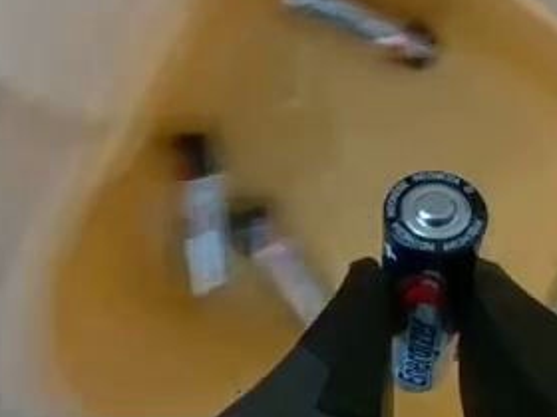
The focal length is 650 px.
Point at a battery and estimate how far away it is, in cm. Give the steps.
Location: (436, 209)
Edge pixels: (386, 279), (471, 282)
Span in pixels = sqrt((471 - 386)^2 + (282 - 279)^2) = 85 px
Actual span ≈ 1.2 cm
Distance from the camera = focal length * actual span / span in pixels = 650 * 1.2 / 85 = 9.2 cm
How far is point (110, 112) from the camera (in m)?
0.197
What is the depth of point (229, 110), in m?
0.207
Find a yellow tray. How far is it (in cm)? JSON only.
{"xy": [524, 116], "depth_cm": 23.9}
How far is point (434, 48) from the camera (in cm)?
22.4
